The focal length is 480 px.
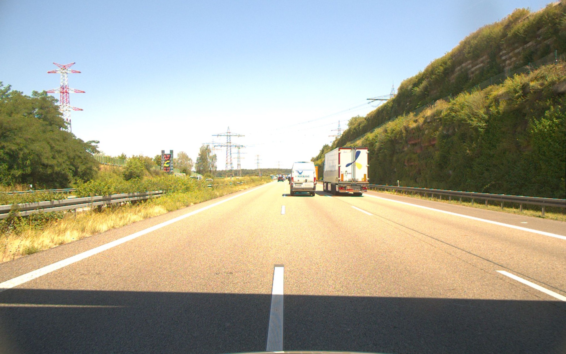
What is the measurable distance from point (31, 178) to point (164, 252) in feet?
164

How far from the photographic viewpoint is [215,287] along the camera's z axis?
21.4 feet

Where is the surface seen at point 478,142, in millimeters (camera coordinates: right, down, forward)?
(14051, -2225, 35099)

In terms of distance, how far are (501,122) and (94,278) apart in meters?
30.6

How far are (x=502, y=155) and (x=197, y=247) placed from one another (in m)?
26.1

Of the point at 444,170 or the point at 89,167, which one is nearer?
the point at 444,170

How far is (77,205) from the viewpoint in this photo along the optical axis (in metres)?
14.8

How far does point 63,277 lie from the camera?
7.26 meters

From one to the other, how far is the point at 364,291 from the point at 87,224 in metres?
9.24

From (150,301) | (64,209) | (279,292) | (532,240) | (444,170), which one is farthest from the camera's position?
(444,170)

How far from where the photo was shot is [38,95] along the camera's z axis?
6217 centimetres

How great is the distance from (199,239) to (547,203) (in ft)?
51.3

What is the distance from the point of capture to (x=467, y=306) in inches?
226

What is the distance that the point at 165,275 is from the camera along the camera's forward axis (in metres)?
7.32

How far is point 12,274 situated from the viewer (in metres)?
7.29

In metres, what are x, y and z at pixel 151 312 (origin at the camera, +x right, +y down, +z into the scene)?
(-1.55, 1.49, 5.39)

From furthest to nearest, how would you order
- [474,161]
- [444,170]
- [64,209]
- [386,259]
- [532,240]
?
[444,170]
[474,161]
[64,209]
[532,240]
[386,259]

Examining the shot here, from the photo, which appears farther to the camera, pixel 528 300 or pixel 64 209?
pixel 64 209

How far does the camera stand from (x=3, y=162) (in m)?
48.2

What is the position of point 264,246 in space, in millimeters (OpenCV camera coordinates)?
(-506, 1501, 10400)

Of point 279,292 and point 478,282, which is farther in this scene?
point 478,282

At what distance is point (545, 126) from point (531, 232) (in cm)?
1475

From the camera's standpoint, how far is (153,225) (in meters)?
14.8
